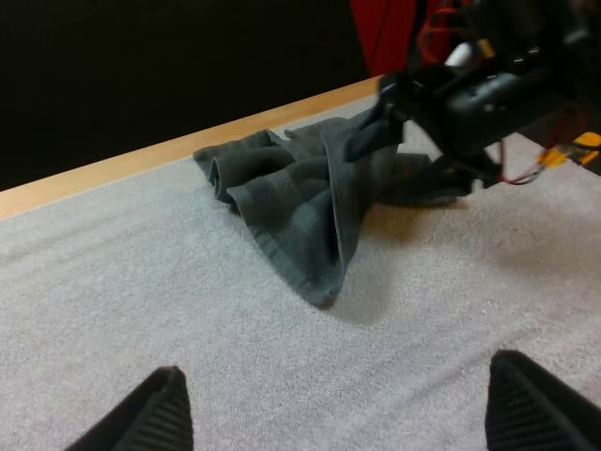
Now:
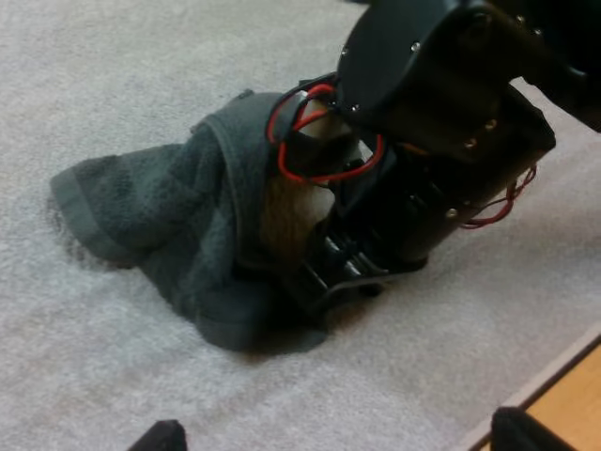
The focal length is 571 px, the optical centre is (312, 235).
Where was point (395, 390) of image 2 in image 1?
out of view
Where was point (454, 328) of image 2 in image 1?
out of view
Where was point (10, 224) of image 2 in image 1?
out of view
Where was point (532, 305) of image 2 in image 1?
out of view
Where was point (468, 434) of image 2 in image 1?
out of view
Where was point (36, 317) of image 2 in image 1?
out of view
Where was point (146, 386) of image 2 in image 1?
out of view
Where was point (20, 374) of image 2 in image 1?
out of view
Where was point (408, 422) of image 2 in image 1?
out of view
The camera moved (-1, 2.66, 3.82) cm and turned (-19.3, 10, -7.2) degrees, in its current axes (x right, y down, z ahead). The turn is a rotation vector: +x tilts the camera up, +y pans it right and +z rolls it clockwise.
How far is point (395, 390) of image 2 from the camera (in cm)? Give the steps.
Match in image 1: out of view, so can't triangulate
Depth: about 36.4 cm
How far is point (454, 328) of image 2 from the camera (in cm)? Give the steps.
Match in image 1: out of view, so can't triangulate
Depth: about 39.7 cm
